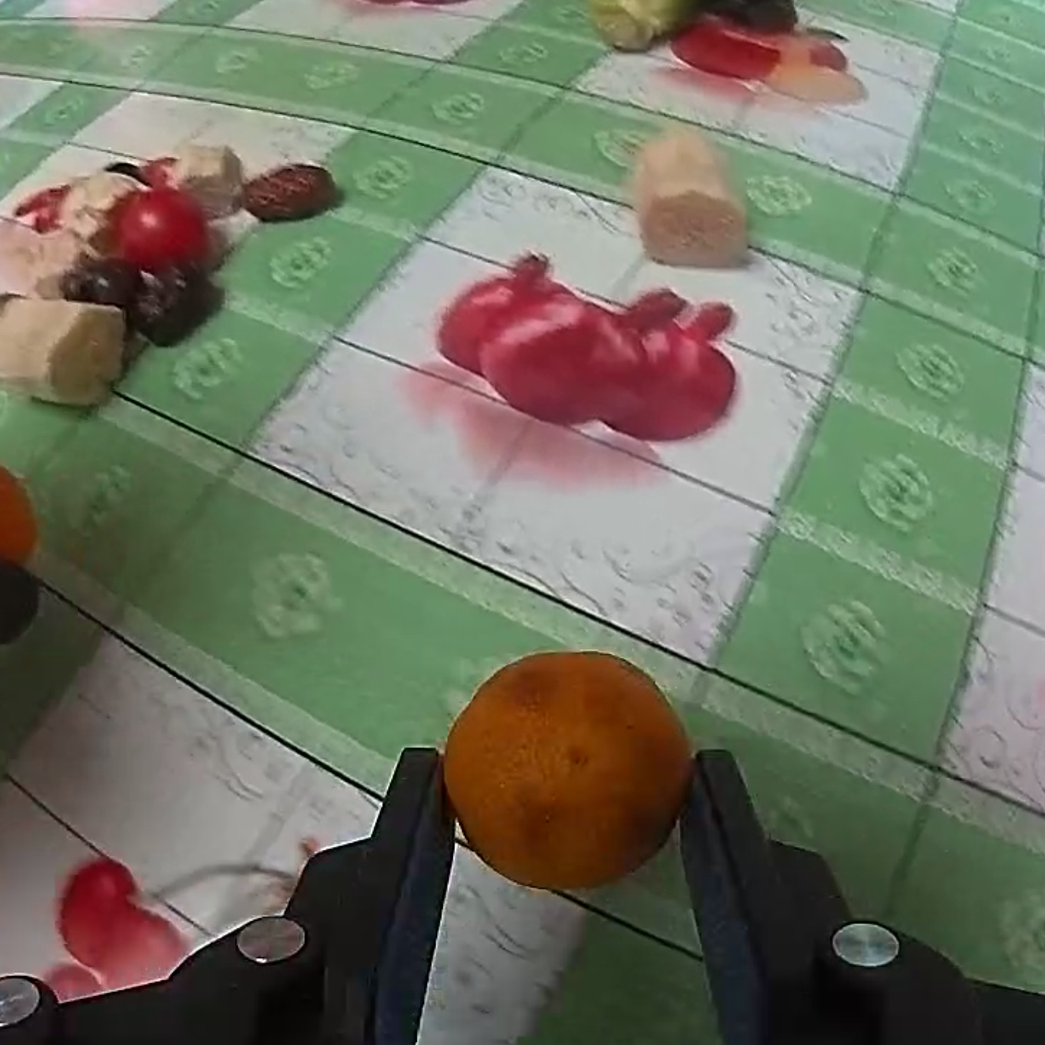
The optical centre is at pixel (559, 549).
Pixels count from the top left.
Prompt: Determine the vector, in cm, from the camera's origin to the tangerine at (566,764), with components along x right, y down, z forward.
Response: (0.1, 2.6, 10.4)

